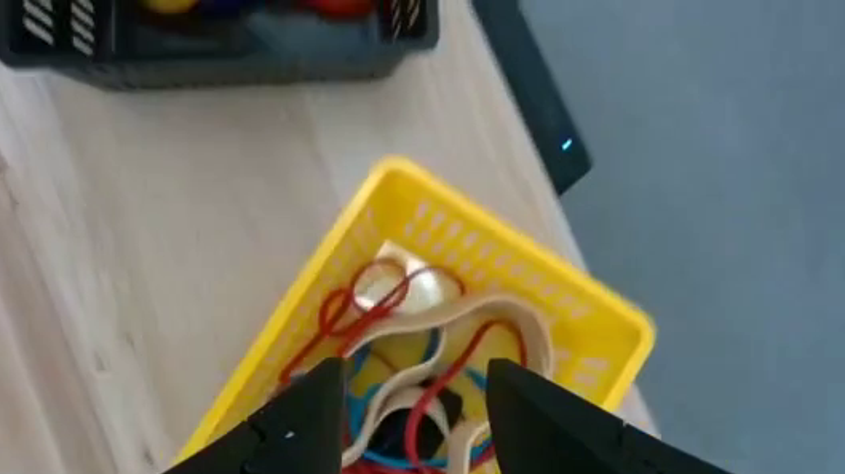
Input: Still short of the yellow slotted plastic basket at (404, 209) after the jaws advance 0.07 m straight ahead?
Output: yes
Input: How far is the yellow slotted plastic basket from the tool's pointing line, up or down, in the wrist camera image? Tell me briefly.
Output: Nudge it 0.014 m up.
